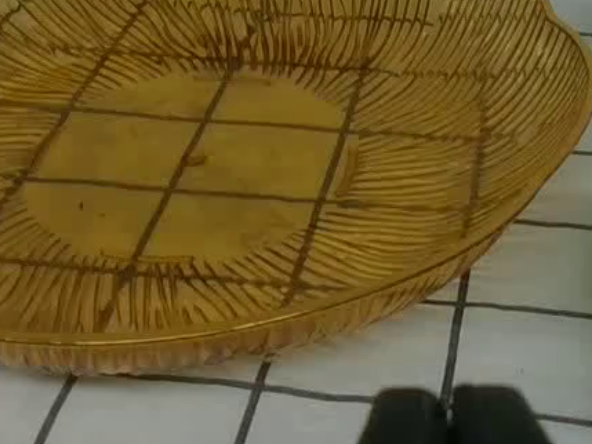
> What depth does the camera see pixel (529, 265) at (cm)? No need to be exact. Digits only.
36
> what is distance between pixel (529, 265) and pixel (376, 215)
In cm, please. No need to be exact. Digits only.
5
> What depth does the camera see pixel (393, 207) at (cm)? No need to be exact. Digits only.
39
